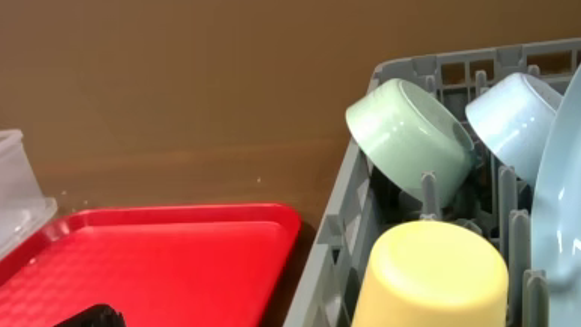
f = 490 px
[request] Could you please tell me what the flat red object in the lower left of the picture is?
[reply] It is a red plastic tray.
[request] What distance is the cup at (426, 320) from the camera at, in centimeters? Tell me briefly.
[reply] Looks like 17.4 centimeters.
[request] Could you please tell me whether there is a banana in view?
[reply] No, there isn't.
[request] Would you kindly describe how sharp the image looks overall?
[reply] Slightly soft and grainy
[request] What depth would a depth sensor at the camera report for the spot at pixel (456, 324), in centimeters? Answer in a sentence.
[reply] The depth is 17.2 centimeters.
